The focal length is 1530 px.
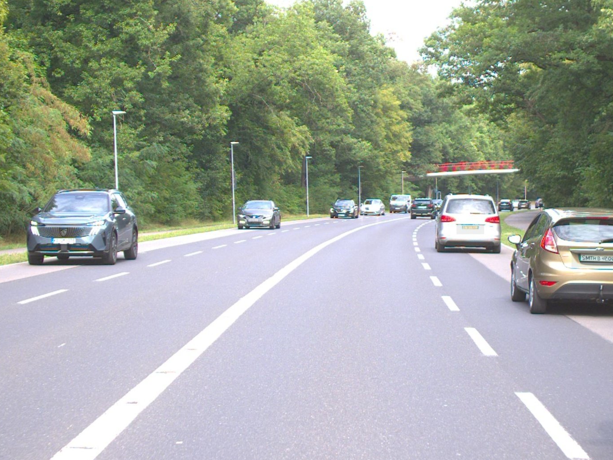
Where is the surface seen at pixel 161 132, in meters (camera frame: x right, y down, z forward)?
(-7.57, -5.06, 79.68)

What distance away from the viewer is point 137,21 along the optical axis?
2814 inches

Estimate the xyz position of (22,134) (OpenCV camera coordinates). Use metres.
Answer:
(-10.07, -3.38, 54.34)

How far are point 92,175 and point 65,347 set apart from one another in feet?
184

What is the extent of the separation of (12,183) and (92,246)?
1997 cm

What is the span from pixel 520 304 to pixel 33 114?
1596 inches

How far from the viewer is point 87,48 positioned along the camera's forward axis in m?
72.6

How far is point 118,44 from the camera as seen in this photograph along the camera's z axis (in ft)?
237

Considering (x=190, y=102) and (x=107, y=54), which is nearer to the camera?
(x=107, y=54)

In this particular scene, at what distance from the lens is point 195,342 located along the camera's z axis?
16417 mm

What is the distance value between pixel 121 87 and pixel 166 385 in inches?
2316

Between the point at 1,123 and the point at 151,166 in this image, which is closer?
the point at 1,123

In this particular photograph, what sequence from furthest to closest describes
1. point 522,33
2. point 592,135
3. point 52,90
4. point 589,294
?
point 592,135 → point 522,33 → point 52,90 → point 589,294

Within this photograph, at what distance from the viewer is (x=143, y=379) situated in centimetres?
1301

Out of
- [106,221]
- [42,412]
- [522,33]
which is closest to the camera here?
[42,412]

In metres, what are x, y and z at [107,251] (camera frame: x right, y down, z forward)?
(-4.42, 0.48, 33.93)

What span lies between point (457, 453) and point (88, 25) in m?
64.1

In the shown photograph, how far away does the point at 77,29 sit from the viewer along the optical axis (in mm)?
73364

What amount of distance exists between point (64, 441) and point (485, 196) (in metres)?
34.3

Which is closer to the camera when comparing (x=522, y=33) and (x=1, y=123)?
(x=1, y=123)

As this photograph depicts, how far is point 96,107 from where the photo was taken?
2829 inches

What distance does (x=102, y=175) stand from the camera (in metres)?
71.1

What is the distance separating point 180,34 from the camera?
7165 centimetres
